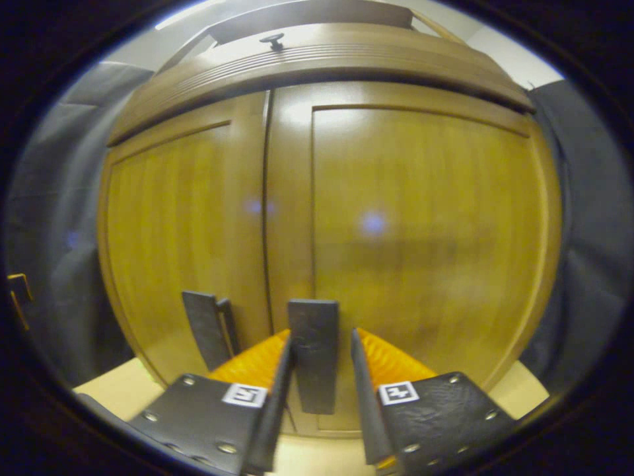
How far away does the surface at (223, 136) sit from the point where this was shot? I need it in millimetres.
146
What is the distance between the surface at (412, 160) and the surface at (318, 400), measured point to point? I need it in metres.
0.214
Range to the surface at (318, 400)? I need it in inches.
4.6
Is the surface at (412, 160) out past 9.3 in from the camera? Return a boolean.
false
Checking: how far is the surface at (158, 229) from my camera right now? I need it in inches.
6.3
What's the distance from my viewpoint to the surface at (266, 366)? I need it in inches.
3.5
